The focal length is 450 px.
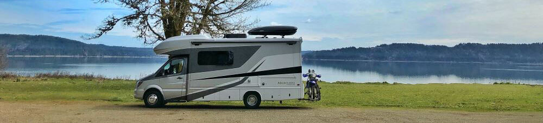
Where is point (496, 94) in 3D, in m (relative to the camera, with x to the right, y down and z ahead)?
(9.54, 1.38, 19.11)

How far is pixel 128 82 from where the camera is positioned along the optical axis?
27172 mm

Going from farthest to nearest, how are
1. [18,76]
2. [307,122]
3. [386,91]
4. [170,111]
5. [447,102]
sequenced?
[18,76], [386,91], [447,102], [170,111], [307,122]

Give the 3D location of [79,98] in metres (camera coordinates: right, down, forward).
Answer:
(-6.93, 1.35, 16.23)

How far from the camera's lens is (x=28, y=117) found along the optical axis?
10.8 m

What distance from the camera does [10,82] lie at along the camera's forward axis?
23.1 m

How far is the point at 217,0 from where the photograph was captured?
23.6 m

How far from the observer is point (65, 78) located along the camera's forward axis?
32281mm

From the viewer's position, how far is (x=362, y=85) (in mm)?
26219

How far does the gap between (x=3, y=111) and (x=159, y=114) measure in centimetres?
413

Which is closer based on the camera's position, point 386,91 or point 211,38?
point 211,38

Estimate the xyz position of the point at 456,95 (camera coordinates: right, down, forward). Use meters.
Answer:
(7.69, 1.42, 18.73)

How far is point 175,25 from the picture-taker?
71.6 feet

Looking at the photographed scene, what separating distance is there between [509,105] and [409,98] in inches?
140

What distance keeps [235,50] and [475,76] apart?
65337 mm

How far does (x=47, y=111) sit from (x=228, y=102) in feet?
19.0

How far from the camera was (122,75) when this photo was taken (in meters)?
49.4

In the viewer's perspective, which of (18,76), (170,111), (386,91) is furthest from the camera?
(18,76)

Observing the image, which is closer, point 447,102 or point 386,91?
point 447,102

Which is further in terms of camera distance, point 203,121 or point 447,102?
point 447,102

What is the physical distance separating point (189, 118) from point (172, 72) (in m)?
2.73

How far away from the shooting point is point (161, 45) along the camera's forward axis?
43.7ft

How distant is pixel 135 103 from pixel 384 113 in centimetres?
804
